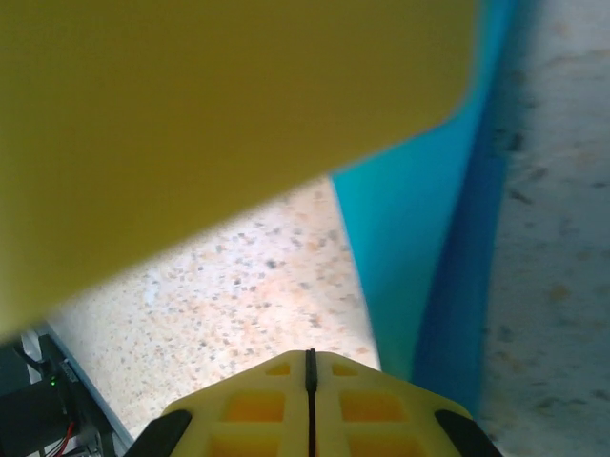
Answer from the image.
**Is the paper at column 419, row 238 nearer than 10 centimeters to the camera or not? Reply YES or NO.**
YES

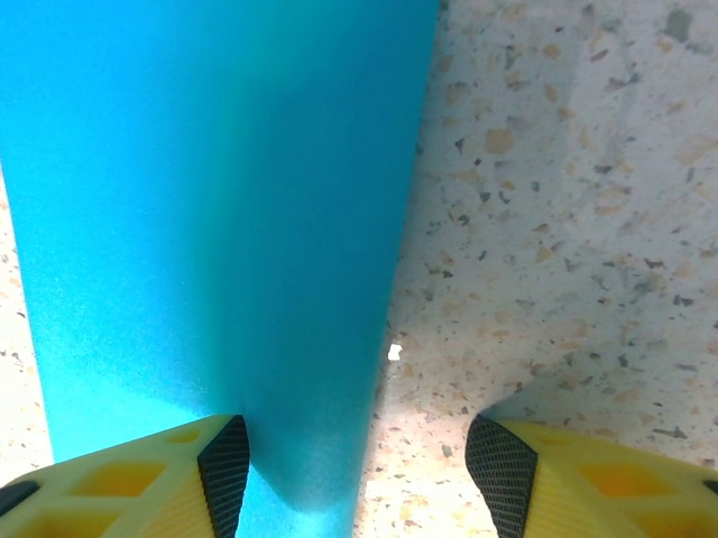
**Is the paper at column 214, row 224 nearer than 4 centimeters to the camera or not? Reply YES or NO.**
NO

